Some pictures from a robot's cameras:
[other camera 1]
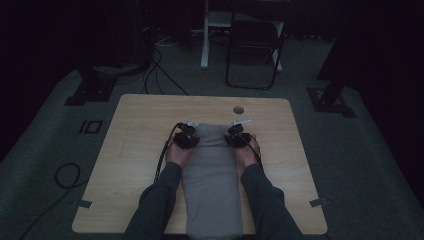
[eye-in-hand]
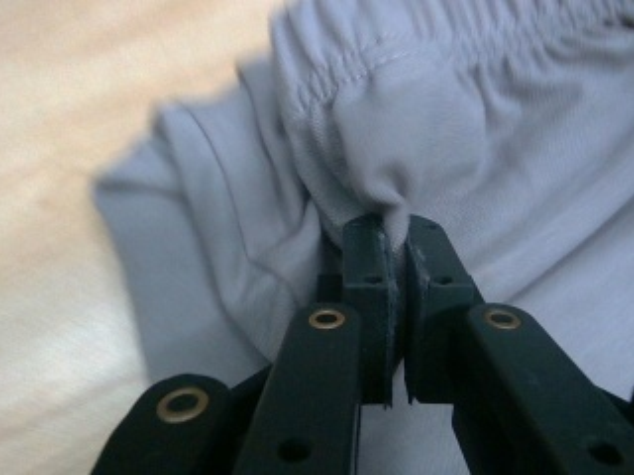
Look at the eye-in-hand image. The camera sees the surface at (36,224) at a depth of 0.133 m.
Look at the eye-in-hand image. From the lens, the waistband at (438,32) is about 0.119 m away.
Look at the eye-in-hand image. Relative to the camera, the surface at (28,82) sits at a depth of 0.153 m.
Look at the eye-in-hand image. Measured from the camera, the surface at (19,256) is 0.129 m away.
